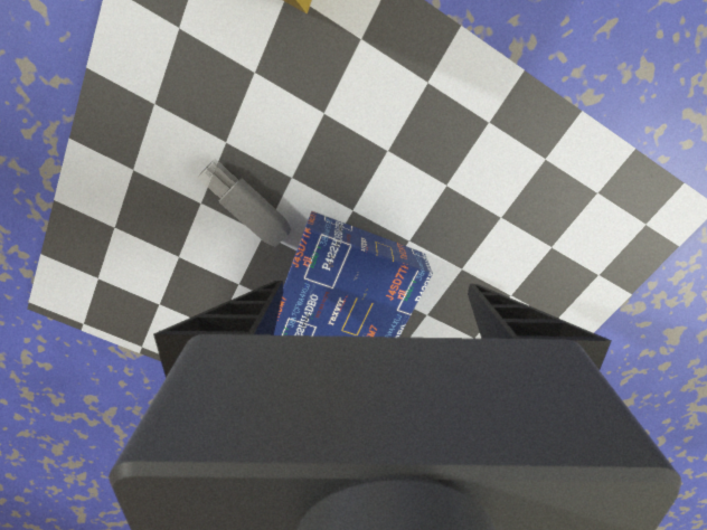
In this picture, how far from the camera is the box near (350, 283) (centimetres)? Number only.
19.7
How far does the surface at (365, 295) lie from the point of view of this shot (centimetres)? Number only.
20.1
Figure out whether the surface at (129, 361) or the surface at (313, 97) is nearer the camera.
surface at (313, 97)
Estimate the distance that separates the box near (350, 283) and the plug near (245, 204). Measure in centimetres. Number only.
6.6
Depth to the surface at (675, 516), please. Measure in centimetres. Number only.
33.0
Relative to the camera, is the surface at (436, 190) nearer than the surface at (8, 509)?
yes
